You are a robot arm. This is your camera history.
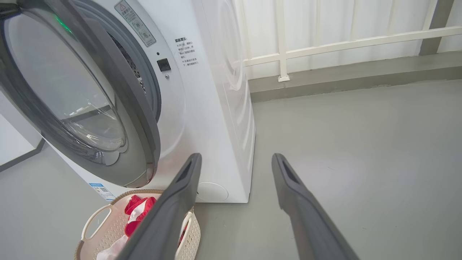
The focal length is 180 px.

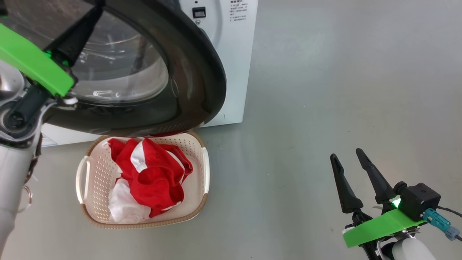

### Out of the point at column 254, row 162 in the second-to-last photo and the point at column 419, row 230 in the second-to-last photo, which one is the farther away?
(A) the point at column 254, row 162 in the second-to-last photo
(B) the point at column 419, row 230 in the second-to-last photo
A

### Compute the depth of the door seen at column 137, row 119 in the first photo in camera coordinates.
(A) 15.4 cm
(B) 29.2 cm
B

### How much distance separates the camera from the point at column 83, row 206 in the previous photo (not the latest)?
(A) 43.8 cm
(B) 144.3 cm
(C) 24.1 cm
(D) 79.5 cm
D

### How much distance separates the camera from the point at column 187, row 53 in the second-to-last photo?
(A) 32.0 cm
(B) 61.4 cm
A

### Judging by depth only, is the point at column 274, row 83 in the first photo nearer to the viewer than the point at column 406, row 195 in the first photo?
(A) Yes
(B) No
B

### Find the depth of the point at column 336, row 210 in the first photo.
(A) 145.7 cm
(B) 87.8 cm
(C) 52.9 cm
C

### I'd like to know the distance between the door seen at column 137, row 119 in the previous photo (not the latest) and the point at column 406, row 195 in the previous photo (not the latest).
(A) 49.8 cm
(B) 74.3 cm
B

